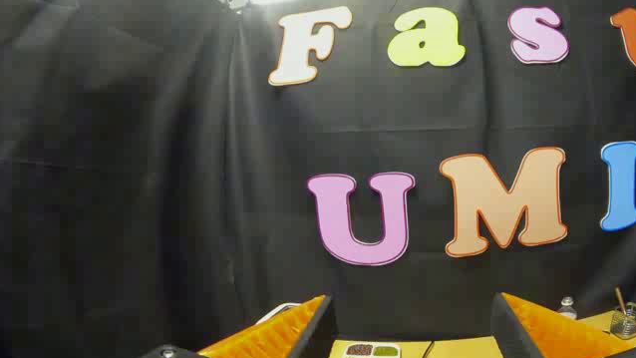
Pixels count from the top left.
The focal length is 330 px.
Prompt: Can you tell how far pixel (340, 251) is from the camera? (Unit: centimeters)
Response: 88.2 centimeters

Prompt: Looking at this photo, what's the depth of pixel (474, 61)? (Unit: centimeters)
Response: 76.5 centimeters

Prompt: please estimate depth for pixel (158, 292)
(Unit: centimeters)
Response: 74.0 centimeters

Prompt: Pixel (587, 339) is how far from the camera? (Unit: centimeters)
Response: 7.3 centimeters

